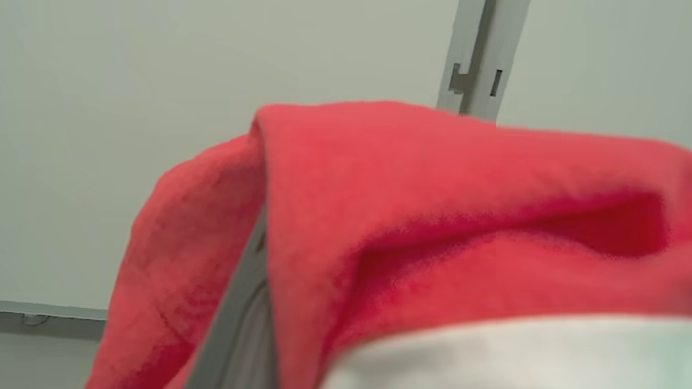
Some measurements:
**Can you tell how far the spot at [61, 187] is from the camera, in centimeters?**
About 66.3 centimeters.

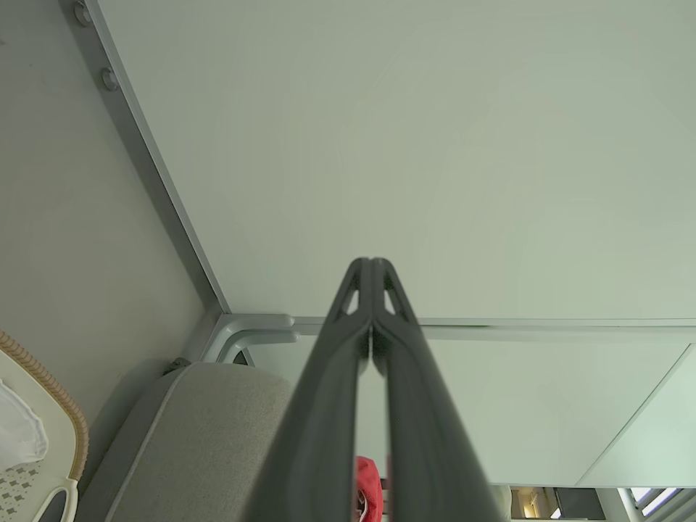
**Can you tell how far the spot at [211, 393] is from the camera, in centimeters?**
About 68.3 centimeters.

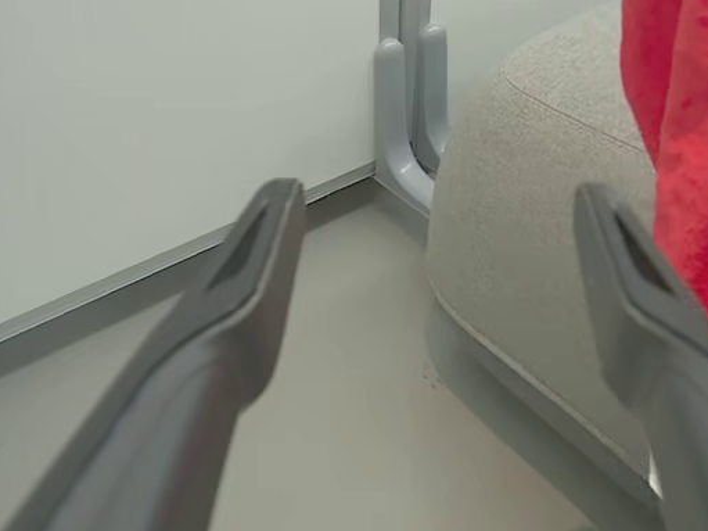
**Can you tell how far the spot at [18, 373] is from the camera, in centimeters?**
About 73.8 centimeters.

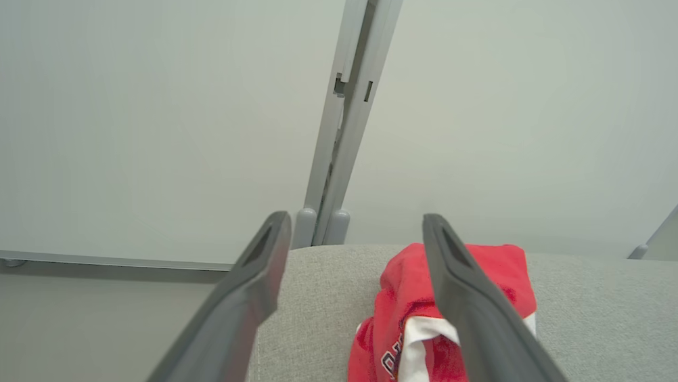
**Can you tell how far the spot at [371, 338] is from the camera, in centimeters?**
About 25.3 centimeters.

